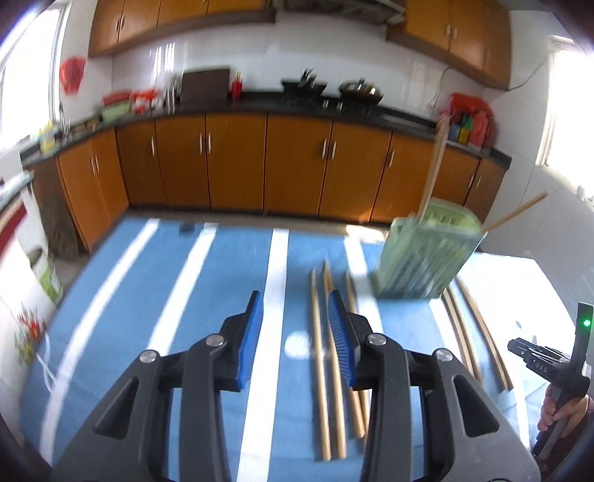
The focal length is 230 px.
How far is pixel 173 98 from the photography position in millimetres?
1422

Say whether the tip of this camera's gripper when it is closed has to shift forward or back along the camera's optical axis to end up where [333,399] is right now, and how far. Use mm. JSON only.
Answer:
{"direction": "forward", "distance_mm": 71}

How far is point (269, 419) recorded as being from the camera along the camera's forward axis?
0.178m

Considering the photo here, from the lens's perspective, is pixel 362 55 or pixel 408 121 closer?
pixel 362 55

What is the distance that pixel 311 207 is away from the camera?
61.23 inches

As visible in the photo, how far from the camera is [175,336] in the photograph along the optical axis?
0.237 m

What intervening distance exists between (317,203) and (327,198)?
7.6 cm

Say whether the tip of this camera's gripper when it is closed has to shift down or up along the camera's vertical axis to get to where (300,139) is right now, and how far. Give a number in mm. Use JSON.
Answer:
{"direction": "up", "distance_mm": 642}

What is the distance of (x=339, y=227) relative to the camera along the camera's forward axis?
1.605 metres

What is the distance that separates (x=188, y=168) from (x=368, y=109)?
130.7 cm

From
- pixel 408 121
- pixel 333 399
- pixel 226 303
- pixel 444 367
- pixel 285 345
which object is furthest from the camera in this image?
pixel 408 121

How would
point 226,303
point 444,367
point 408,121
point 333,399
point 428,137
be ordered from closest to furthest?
point 444,367, point 333,399, point 226,303, point 428,137, point 408,121

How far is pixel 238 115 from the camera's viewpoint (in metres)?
1.153

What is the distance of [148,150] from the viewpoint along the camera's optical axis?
4.081 feet

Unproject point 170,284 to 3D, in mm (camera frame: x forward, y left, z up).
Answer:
(300, 186, -63)

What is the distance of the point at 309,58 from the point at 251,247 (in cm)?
173.5

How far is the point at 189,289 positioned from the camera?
0.298 m

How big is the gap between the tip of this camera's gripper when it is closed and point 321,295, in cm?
19.7

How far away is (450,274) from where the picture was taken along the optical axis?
0.283 m

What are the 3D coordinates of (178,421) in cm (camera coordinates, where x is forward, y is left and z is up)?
(15.5, 12.0, -18.4)

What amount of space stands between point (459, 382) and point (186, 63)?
222.5cm

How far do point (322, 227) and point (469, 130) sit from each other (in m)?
1.565

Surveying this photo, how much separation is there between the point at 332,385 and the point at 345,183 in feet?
4.468

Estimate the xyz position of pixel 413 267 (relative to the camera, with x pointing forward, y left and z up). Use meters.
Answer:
(0.275, -0.156, -0.034)

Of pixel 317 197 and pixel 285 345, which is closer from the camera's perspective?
pixel 285 345

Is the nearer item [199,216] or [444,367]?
[444,367]

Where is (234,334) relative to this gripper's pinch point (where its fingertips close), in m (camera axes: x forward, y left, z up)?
(-0.049, 0.024, -0.001)
